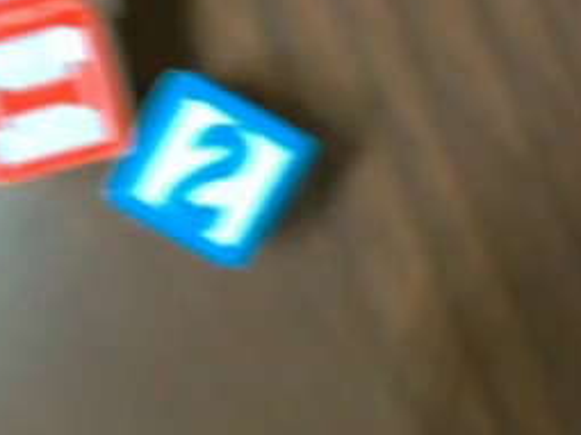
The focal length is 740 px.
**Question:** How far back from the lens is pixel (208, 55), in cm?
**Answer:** 17.0 cm

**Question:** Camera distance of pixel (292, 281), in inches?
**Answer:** 7.0 in

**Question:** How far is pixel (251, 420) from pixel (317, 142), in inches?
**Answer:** 2.7 in

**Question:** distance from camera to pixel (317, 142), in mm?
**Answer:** 175 mm

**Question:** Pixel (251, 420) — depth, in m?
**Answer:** 0.181 m

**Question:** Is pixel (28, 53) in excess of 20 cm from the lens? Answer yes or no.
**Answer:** no

